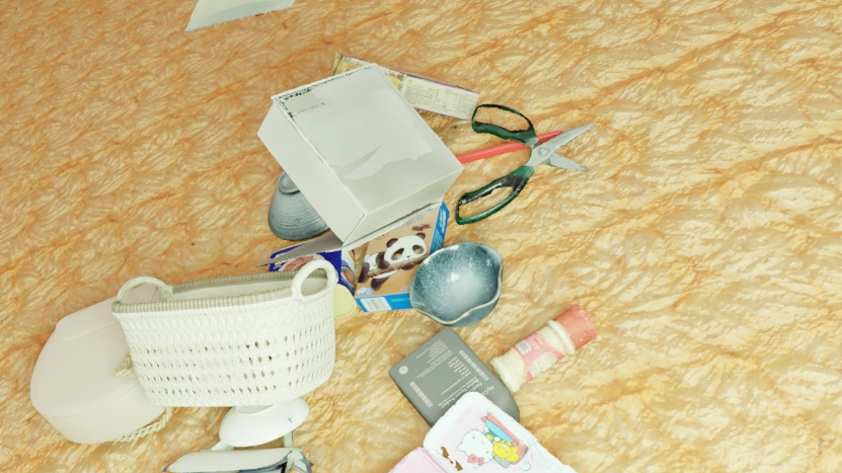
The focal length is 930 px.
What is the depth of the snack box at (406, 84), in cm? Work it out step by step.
Edges: (332, 68), (475, 108)
True size ≈ 20.0 cm
Size in the image = √((475 − 332)² + (108 − 68)²) = 148 px
Depth = focal length × true size ÷ size in the image = 930 × 20.0 ÷ 148 = 125.7 cm
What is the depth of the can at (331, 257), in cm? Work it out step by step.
Edges: (276, 251), (357, 308)
True size ≈ 12.3 cm
Size in the image = √((357 − 276)² + (308 − 251)²) = 99 px
Depth = focal length × true size ÷ size in the image = 930 × 12.3 ÷ 99 = 115.5 cm
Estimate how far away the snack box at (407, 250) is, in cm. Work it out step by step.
Edges: (444, 202), (363, 311)
True size ≈ 16.4 cm
Size in the image = √((444 − 363)² + (311 − 202)²) = 136 px
Depth = focal length × true size ÷ size in the image = 930 × 16.4 ÷ 136 = 112.1 cm
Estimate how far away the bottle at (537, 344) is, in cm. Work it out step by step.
Edges: (500, 378), (590, 317)
True size ≈ 11.1 cm
Size in the image = √((590 − 500)² + (378 − 317)²) = 109 px
Depth = focal length × true size ÷ size in the image = 930 × 11.1 ÷ 109 = 94.7 cm
